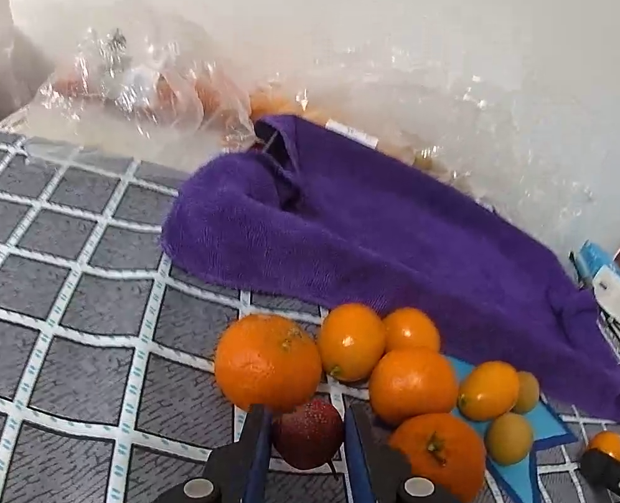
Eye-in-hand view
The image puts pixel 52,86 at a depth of 21.7cm.
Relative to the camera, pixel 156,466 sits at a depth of 10.1cm.
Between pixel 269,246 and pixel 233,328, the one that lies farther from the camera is pixel 269,246.
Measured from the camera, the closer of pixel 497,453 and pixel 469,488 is pixel 469,488.
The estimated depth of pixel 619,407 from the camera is 22.8cm.
